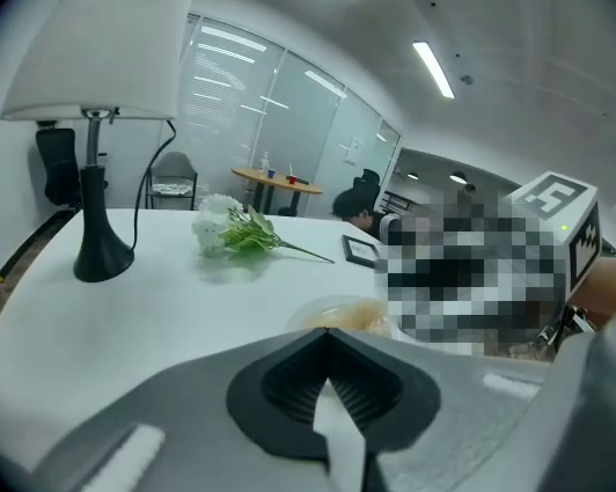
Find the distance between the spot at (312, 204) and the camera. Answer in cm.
Around 287.6 cm.

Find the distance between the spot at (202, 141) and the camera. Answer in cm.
Close to 162.4 cm.

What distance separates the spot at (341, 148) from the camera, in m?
It's 2.622 m away.

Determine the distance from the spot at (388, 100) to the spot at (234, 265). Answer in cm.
About 395.1 cm, straight-line.

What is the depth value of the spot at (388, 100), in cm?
I'd estimate 252.0 cm.

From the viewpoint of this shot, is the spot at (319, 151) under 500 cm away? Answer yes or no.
yes

